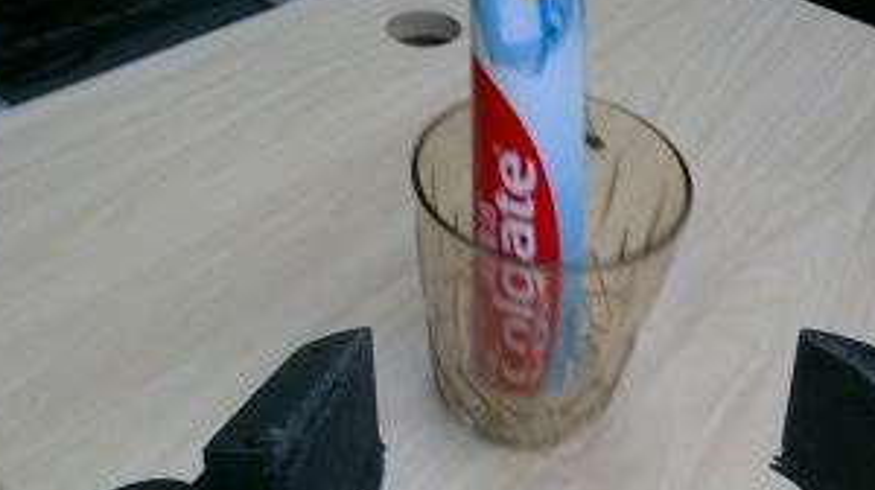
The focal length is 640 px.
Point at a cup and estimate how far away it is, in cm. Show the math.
Pixel: (637, 202)
Edge pixels: (420, 277), (665, 271)
Apparent span = sqrt((665 - 420)^2 + (277 - 271)^2) = 245 px
Physical span: about 7.0 cm
Depth = focal length * physical span / apparent span = 640 * 7.0 / 245 = 18.3 cm
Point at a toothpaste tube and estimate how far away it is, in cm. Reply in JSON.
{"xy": [526, 7], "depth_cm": 14.8}
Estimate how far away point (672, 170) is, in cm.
18.5
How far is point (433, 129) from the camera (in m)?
0.183
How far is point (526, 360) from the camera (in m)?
0.189
